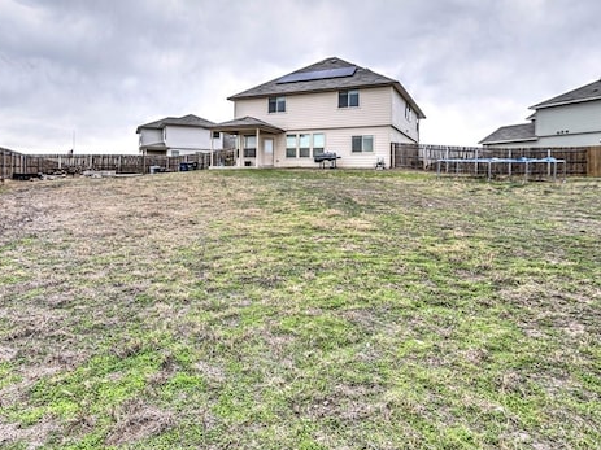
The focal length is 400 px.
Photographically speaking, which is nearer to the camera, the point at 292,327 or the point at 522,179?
the point at 292,327

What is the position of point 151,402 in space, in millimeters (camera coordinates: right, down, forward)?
(-960, 1137, 2495)

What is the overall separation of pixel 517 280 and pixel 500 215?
470 cm

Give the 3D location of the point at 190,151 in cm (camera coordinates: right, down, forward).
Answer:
(-1203, -801, 4240)

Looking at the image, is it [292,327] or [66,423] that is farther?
[292,327]

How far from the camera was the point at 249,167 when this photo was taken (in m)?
23.2

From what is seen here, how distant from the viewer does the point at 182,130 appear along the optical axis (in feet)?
138

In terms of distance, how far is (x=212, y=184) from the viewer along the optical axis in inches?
585

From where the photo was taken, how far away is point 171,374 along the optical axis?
9.28ft

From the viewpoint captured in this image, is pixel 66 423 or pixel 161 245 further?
pixel 161 245

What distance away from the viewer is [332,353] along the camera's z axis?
10.4ft

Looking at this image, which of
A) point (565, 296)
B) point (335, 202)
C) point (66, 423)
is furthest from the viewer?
point (335, 202)

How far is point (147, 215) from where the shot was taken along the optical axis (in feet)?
28.8

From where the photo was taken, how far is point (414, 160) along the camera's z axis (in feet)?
77.7

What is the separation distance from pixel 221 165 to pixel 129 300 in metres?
24.5

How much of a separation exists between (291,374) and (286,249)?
3322mm

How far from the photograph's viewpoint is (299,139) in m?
24.4

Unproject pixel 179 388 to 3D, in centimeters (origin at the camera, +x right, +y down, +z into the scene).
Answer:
(-82, 111, 265)

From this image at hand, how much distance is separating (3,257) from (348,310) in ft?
16.4

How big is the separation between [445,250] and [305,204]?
4.73m

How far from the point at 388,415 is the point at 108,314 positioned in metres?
2.77

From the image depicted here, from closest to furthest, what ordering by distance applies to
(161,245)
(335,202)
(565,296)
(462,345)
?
(462,345) → (565,296) → (161,245) → (335,202)

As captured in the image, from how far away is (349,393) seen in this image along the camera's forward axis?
2.66 metres
